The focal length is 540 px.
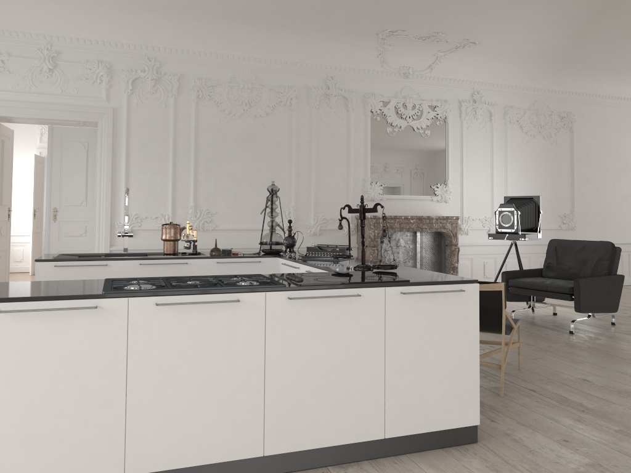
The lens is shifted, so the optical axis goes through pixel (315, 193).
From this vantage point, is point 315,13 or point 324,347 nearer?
point 324,347

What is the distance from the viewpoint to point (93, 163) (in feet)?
24.6

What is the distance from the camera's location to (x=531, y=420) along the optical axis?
3307 mm

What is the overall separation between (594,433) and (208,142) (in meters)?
5.72

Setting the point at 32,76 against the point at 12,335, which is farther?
the point at 32,76

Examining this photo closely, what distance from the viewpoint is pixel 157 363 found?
241 centimetres

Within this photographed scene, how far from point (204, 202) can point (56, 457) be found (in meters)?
5.27

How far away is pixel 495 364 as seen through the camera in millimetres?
3820

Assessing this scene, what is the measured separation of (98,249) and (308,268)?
4.05 m

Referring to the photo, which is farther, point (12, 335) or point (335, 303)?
point (335, 303)

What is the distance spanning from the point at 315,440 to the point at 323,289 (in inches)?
28.7

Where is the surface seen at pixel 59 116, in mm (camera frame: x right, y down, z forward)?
(-3216, -966, 6842)

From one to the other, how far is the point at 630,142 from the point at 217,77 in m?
7.67

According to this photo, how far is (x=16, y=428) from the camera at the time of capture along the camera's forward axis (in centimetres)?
221

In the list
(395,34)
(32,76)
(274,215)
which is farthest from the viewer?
(395,34)

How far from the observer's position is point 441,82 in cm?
876

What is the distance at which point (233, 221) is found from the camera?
7.55 metres

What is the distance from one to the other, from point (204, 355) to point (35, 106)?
216 inches

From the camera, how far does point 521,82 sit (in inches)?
365

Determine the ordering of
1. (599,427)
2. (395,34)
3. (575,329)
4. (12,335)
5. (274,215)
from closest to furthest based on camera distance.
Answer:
(12,335) → (599,427) → (274,215) → (575,329) → (395,34)

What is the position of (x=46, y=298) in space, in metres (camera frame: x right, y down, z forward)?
(-1.12, 0.44, 2.28)

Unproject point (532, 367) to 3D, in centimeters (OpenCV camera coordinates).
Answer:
(178, 143, 446)

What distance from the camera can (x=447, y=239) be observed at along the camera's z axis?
27.2 feet
